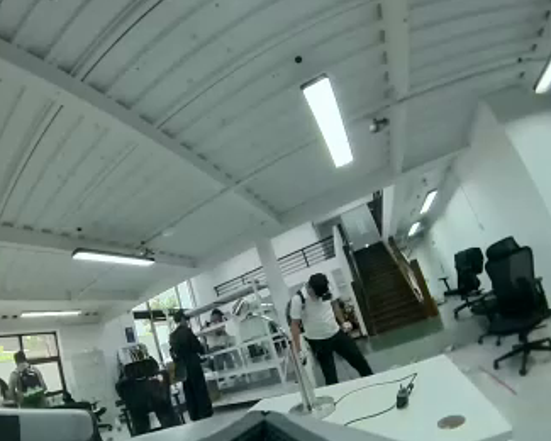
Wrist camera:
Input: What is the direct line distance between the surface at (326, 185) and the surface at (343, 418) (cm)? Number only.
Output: 362.2
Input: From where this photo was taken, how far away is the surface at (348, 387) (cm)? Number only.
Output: 79.9
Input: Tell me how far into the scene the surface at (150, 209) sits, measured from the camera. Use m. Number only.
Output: 3.035
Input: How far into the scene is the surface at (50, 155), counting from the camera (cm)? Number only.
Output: 180.7
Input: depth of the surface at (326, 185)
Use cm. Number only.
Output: 396.2
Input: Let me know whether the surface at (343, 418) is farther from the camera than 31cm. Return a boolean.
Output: True
